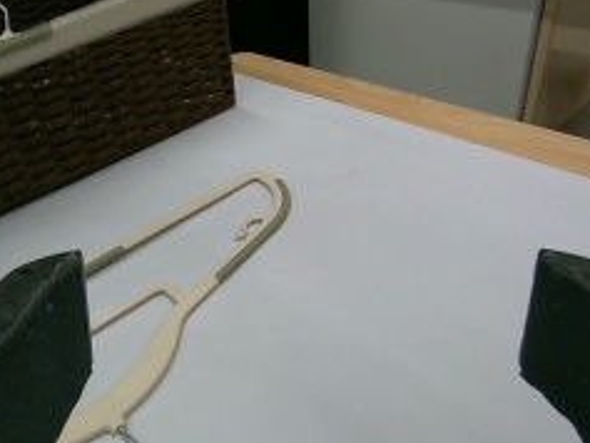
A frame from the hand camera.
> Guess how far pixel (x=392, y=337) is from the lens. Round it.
Roughly 29 centimetres from the viewpoint.
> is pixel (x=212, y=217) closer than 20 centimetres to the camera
No
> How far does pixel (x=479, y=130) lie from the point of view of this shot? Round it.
About 52 centimetres.
